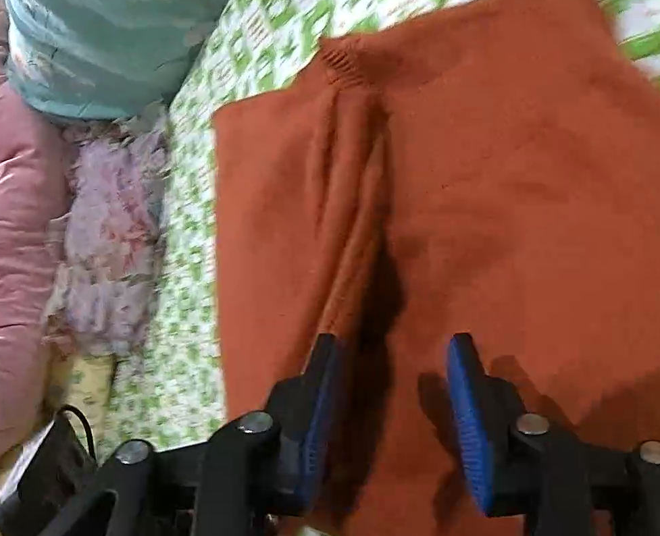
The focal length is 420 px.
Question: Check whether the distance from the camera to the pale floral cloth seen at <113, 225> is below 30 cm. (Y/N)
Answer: N.

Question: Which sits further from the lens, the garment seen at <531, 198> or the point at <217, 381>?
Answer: The point at <217, 381>.

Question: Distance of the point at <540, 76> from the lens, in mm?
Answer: Around 136 mm.

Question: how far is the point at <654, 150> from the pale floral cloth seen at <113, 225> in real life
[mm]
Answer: Around 690 mm.

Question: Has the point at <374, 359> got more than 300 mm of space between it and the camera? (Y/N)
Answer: N.

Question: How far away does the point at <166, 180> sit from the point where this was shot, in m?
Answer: Around 0.602 m.

